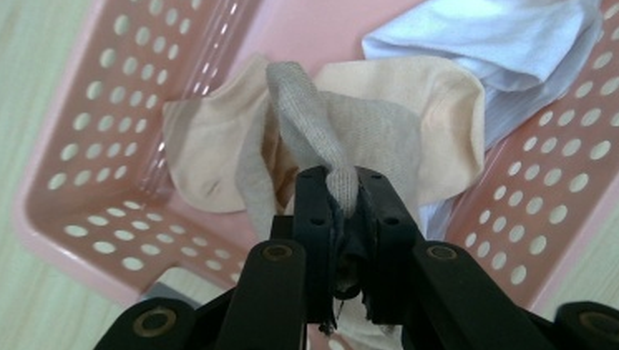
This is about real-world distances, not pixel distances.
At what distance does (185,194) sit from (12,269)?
140 millimetres

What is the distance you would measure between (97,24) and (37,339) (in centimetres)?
23.4

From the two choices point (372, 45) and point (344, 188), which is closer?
point (344, 188)

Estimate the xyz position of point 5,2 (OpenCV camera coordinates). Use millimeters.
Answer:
(-189, -107, 222)

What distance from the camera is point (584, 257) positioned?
221 millimetres

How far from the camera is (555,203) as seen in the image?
155 millimetres

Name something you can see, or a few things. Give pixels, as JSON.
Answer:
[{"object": "grey-beige sock", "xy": [312, 118]}]

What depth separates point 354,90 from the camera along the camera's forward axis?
19.2 cm

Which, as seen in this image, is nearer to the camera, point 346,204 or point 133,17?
point 346,204

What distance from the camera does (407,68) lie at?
18.2cm

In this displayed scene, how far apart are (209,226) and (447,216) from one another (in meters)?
0.145

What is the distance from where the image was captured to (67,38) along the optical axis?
223 millimetres

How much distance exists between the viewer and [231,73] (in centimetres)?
21.6

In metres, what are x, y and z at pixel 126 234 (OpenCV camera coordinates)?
(-0.093, 0.031, 0.182)

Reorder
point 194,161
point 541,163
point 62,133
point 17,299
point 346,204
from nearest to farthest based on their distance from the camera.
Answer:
point 346,204
point 62,133
point 541,163
point 194,161
point 17,299

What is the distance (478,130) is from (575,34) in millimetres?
62

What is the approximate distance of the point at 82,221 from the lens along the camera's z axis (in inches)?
6.73

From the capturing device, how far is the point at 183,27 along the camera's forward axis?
196 mm
